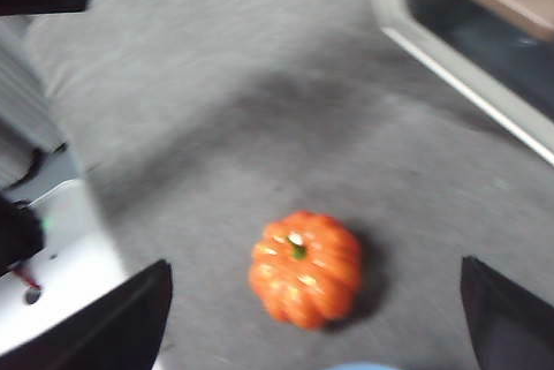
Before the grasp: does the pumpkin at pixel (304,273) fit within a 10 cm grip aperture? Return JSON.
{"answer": true}

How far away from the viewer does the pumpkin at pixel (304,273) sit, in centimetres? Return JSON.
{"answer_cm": 36.5}

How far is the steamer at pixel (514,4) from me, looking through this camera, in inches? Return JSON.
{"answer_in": 10.1}

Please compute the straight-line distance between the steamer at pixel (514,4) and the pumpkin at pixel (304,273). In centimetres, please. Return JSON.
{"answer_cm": 21.9}

